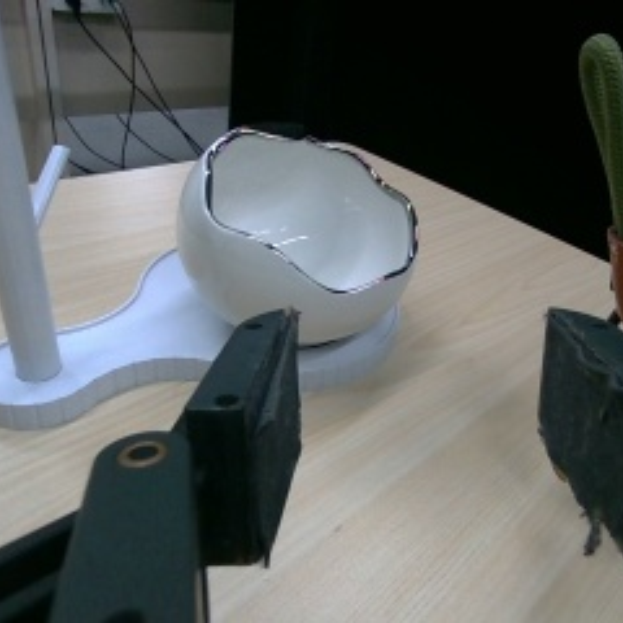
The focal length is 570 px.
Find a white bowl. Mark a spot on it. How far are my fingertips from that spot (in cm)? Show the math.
Where the fingertips would meet: pixel (424, 349), depth: about 11.4 cm
White bowl: pixel (297, 227), depth: about 37.1 cm
Forward = object depth - fingertip depth = 37.1 - 11.4 = 25.7 cm
Right of the fingertips: about -6.2 cm
Down from the fingertips: about -6.3 cm
Straight-line distance = sqrt(forward^2 + right^2 + down^2) = sqrt(25.7^2 + (-6.2)^2 + (-6.3)^2) = 27.2 cm
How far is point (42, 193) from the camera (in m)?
0.252
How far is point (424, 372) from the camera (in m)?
0.353
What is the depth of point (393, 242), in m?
0.350
